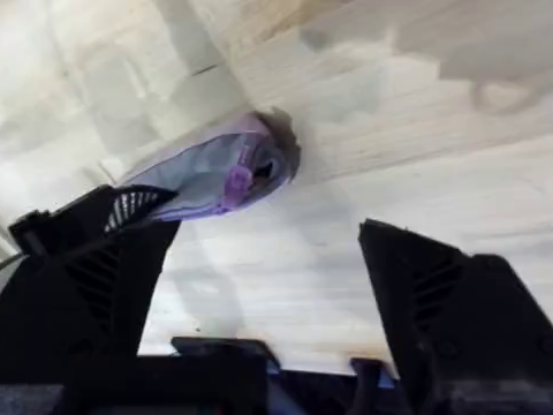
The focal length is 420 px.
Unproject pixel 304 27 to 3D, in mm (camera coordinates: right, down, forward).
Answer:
(21, -133, 310)

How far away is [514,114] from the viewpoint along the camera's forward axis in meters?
0.295

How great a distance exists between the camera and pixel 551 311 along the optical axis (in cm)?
39.4

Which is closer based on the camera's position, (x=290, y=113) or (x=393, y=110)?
(x=393, y=110)

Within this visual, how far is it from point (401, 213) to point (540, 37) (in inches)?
6.79

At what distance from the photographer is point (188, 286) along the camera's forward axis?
2.004 ft

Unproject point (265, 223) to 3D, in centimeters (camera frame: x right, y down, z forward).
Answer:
(-1.2, 1.7, 46.2)

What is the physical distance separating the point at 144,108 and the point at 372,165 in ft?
0.761

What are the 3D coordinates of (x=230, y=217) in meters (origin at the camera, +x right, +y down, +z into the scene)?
(-0.052, 0.011, 0.479)

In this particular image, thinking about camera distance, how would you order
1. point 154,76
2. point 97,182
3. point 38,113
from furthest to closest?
point 97,182 > point 38,113 > point 154,76

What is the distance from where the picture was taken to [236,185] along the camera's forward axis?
1.068ft

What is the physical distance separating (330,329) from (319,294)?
0.219ft

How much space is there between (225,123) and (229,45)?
0.072 metres

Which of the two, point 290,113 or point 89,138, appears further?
point 89,138

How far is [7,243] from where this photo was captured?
2.443ft

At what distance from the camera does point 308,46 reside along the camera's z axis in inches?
12.53

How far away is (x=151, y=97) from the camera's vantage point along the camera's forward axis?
0.408m

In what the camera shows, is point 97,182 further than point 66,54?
Yes

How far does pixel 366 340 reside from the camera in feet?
1.738

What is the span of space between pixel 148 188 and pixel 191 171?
0.041 meters

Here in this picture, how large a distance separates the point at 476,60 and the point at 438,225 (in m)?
0.149

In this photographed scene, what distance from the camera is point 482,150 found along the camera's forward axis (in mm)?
320

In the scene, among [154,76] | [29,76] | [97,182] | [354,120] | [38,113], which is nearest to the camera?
[354,120]
